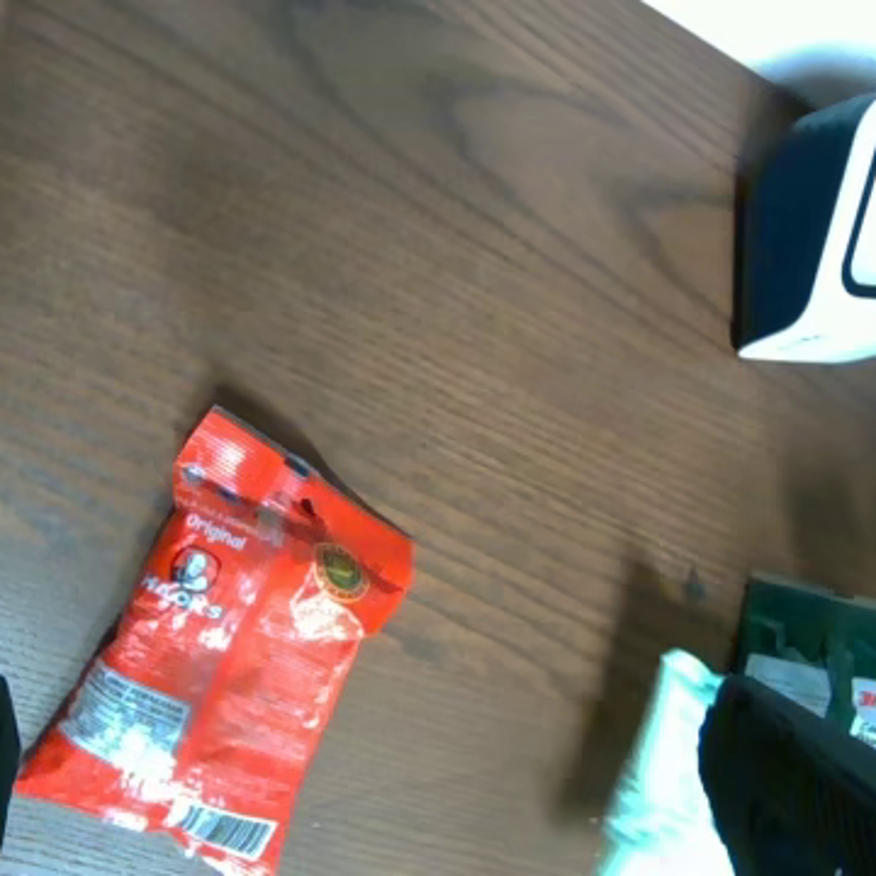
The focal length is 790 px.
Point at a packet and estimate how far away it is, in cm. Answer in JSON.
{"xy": [178, 745], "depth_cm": 29.7}
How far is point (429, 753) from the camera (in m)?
0.366
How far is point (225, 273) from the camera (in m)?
0.339
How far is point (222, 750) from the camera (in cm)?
30.2
